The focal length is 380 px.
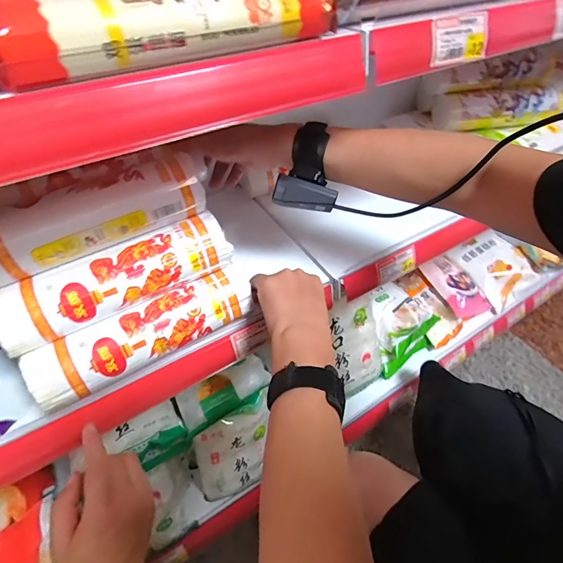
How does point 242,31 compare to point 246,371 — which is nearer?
point 242,31

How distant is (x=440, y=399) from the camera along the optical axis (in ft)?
2.000

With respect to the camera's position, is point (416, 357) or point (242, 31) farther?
point (416, 357)

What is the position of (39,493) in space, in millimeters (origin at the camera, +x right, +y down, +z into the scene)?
(-356, 310, 602)

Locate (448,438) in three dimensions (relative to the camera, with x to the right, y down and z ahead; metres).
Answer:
(0.242, 0.225, 0.560)

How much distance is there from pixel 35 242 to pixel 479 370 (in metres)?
0.936

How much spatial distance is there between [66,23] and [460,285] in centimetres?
88.8

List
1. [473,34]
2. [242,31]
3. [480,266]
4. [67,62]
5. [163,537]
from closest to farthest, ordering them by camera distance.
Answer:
[67,62] → [242,31] → [473,34] → [163,537] → [480,266]

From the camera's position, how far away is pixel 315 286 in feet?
1.402

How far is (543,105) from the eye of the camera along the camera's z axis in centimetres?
64.9

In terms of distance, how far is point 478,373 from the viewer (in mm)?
914

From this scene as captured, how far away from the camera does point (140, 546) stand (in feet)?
1.226

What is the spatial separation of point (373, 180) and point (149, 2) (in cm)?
25.8

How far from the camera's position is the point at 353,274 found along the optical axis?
1.694 feet

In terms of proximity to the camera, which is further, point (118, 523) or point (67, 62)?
point (118, 523)

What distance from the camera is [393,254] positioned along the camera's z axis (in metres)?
0.540

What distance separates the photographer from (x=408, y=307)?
2.768ft

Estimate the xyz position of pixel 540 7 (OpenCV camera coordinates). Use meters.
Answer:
(0.276, -0.291, 0.372)

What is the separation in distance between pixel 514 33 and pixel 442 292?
593mm

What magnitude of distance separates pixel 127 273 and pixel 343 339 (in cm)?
46.9

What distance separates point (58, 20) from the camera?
194 millimetres

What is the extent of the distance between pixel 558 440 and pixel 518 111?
0.537 m

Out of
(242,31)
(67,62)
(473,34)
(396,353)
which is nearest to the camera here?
(67,62)
